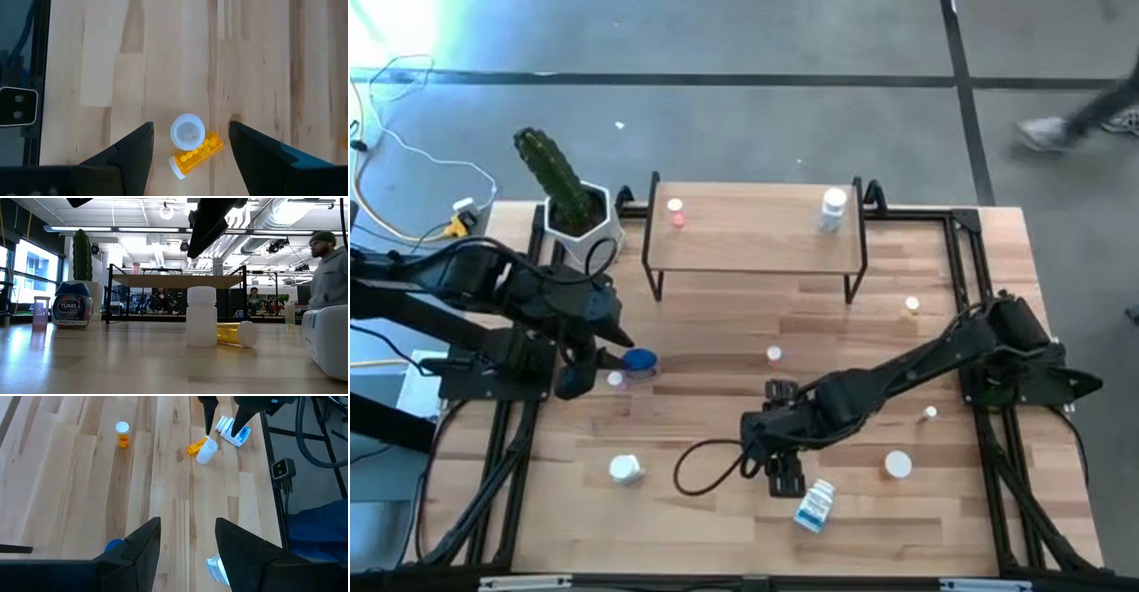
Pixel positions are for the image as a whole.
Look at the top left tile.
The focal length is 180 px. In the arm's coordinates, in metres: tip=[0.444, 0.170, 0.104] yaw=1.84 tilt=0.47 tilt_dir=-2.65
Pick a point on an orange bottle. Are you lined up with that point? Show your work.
Orange bottle: at (196, 153)
Where the gripper would land: (195, 123)
Gap right in the picture: about 0.002 m
Gap up in the picture: about -0.035 m
Picture right, in the arm's axes = (cos(yaw), sin(yaw)) = (cos(1.84), sin(1.84)) = (-0.266, 0.964)
Picture up, in the arm's axes = (-sin(yaw), cos(yaw)) = (-0.964, -0.266)
Move = gap right * picture right + gap up * picture up = 0.002 * (-0.266, 0.964) + (-0.035) * (-0.964, -0.266) = (0.033, 0.011) m
New position = tip + move = (0.444, 0.170) + (0.033, 0.011) = (0.477, 0.181) m
Length of the move = sqrt(0.033^2 + 0.011^2) = 0.035 m
Lined up (within 0.02 m)? 0.035 >= 0.02, so no
